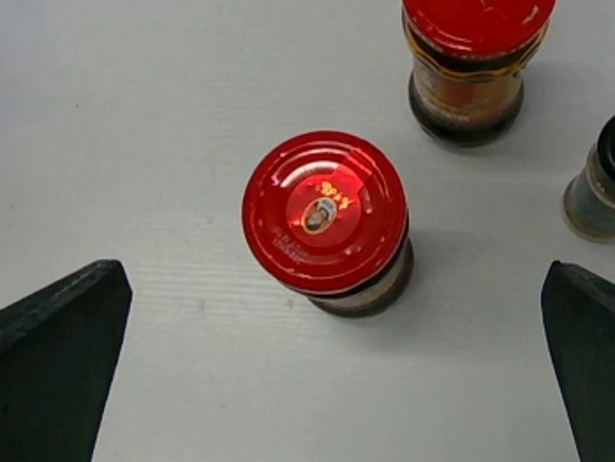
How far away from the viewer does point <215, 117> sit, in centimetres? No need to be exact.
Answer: 43
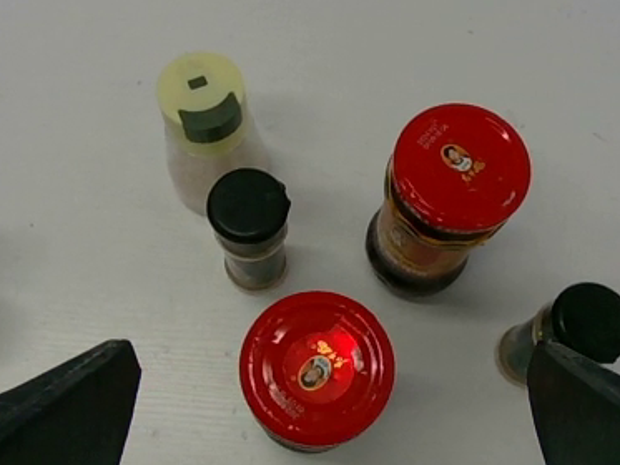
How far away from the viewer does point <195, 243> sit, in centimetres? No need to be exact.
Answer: 43
